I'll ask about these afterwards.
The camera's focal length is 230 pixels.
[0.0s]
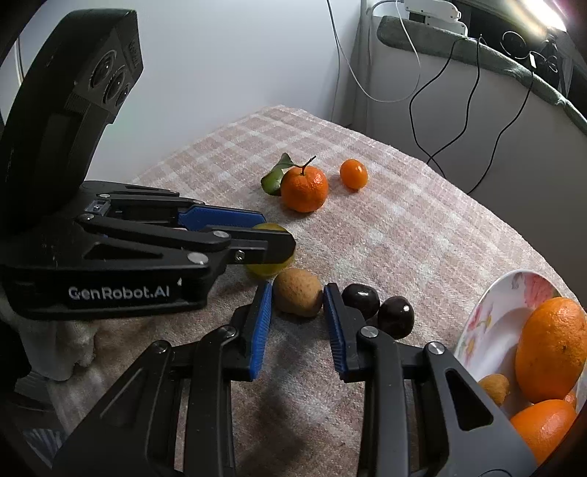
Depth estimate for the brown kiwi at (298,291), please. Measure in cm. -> 11.7 cm.
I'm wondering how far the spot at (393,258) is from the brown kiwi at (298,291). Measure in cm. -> 7.8 cm.
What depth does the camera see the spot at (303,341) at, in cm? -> 11.8 cm.
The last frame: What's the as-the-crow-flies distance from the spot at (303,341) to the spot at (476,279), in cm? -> 14.3 cm.
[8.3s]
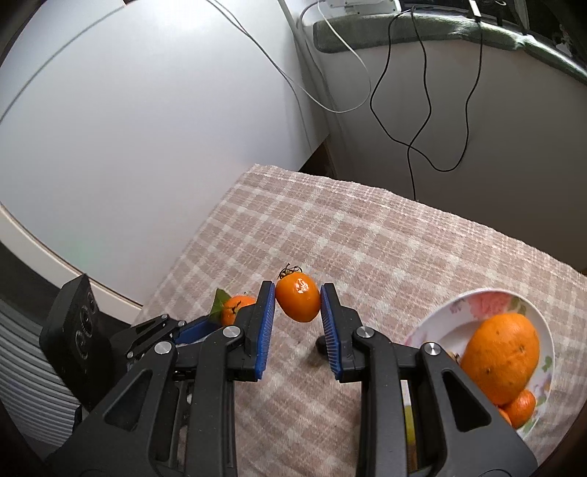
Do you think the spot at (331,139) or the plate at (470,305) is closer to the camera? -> The plate at (470,305).
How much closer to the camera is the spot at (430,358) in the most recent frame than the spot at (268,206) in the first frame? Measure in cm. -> 12.6 cm.
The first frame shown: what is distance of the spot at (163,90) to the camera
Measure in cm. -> 21.3 cm.
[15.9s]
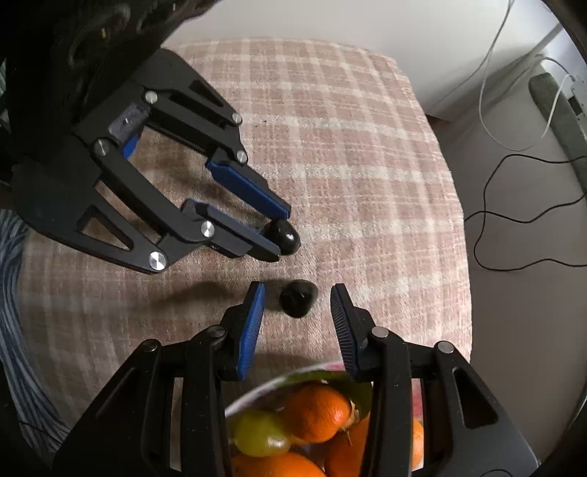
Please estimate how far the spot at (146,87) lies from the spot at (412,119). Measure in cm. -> 25.1 cm.
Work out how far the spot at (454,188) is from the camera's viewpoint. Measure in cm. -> 20.0 cm.
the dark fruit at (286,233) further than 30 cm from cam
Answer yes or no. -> No.
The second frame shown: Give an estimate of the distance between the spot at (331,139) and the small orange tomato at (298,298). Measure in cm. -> 58.8 cm.
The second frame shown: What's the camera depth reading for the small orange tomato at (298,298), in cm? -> 12.6 cm.
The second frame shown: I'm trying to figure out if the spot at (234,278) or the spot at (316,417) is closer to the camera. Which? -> The spot at (316,417).
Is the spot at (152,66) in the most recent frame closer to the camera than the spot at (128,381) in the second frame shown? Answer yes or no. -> No.
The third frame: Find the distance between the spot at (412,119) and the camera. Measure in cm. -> 20.8 cm.
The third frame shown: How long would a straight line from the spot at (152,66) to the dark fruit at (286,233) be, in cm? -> 12.8 cm.
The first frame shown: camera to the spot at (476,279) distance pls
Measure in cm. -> 13.4 cm.
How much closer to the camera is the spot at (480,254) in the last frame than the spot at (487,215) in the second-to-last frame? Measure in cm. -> 6.1 cm.
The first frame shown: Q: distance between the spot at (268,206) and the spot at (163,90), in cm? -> 21.9 cm.
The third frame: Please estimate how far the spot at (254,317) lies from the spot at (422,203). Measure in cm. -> 17.6 cm.
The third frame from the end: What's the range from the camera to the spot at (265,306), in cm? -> 10.2 cm.
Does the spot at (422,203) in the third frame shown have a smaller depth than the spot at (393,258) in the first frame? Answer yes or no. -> No.
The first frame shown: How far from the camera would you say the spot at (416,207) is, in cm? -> 18.3 cm.
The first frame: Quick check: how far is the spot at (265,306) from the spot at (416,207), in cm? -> 15.8 cm.
